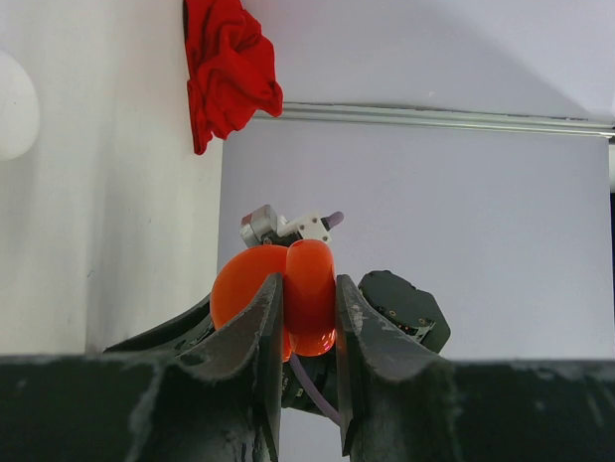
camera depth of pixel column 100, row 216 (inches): 11.4
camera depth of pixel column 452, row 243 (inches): 34.1
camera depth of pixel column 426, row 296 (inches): 10.8
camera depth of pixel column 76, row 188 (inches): 10.1
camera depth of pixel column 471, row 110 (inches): 34.7
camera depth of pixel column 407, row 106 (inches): 34.4
